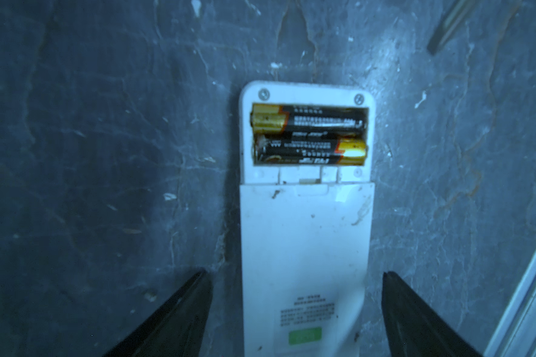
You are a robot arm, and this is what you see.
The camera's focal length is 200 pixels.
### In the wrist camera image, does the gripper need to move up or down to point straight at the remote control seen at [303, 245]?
Should be up.

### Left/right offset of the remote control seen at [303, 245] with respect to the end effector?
0.5 cm right, roughly.

